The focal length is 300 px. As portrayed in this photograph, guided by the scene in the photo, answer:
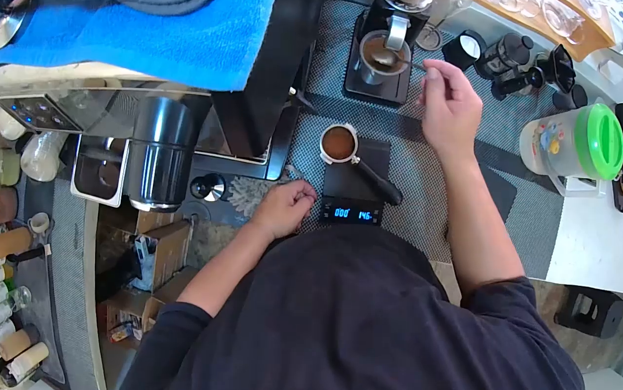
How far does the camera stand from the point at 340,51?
2.011 feet

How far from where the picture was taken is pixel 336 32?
611 millimetres

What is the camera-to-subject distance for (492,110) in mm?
632

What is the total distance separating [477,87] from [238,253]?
2.148 ft

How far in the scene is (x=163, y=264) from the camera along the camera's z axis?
1.15 meters

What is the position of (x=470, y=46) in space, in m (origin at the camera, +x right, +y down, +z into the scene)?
(0.342, -0.330, 0.538)

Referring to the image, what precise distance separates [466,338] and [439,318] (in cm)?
3.6

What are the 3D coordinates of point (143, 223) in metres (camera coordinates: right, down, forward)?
(-0.634, 0.099, 1.014)

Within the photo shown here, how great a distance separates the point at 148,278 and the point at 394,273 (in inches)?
43.99

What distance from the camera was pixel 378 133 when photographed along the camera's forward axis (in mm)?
607

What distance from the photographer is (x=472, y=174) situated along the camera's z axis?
1.261 feet

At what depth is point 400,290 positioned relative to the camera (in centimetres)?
31.5

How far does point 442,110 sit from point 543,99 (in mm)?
555

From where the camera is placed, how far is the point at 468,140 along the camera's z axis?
36.8 cm

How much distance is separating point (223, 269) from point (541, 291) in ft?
7.18

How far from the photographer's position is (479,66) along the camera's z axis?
607 millimetres

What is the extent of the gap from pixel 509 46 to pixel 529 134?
0.25 m

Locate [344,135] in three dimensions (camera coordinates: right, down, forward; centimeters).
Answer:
(5.9, -10.7, 53.7)
